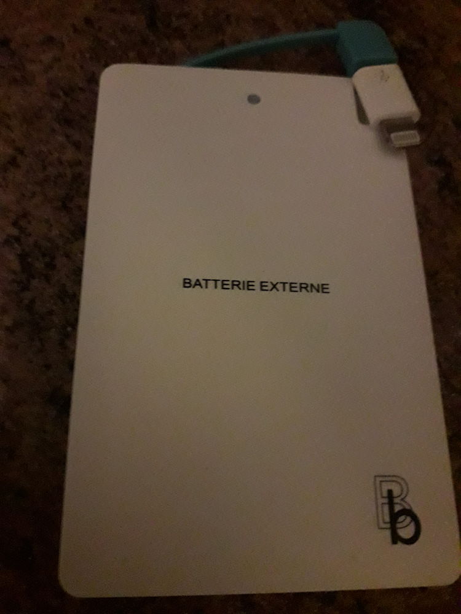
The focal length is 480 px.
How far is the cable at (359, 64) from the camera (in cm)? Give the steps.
Opposite edges: (196, 58), (419, 145)
Real size ≈ 5.4 cm
Size in the image = √((419 - 196)² + (145 - 58)²) = 239 px
Depth = focal length × real size / size in the image = 480 × 5.4 / 239 = 10.8 cm
